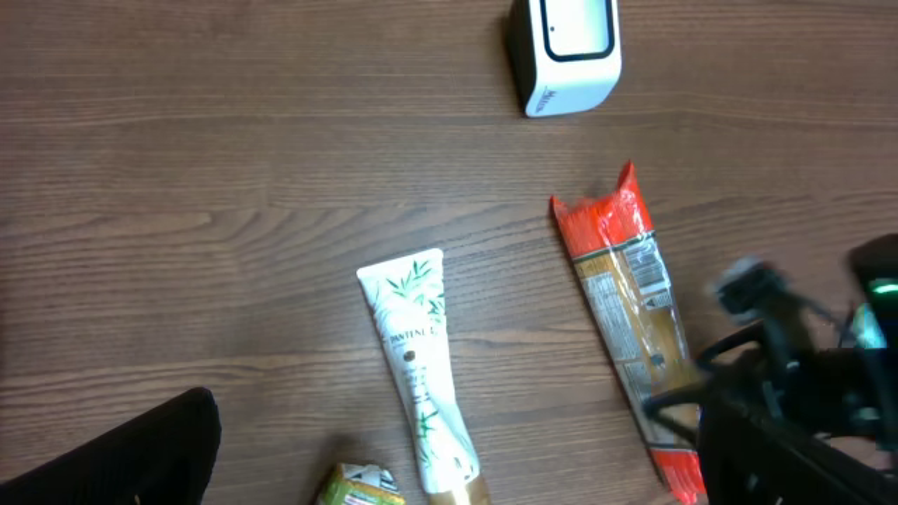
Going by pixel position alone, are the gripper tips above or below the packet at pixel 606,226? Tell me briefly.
In the 2D image, the gripper tips are below the packet at pixel 606,226.

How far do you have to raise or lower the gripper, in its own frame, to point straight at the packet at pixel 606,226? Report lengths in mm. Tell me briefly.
You'd move 87 mm down.

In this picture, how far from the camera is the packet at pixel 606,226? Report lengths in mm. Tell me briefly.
Approximately 410 mm.

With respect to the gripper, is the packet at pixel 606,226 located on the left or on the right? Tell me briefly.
Right for the packet at pixel 606,226.

